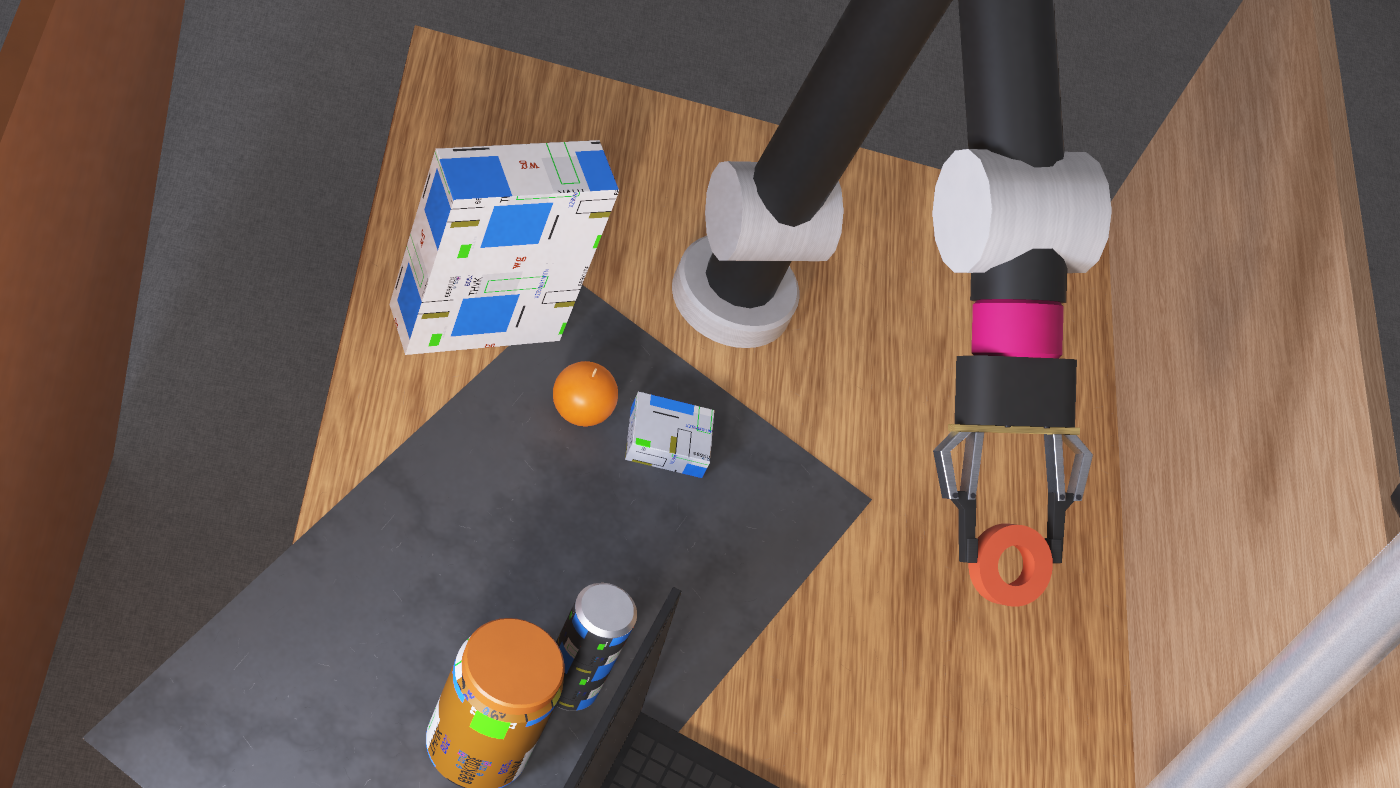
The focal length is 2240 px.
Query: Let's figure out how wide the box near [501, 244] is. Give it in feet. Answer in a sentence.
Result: The real width of the box near [501, 244] is roughly 0.6 feet.
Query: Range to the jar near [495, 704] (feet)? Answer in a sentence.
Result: The jar near [495, 704] sits 5.8 feet from the camera.
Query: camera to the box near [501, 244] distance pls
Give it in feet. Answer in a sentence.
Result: The box near [501, 244] lies at roughly 6.7 feet from the camera.
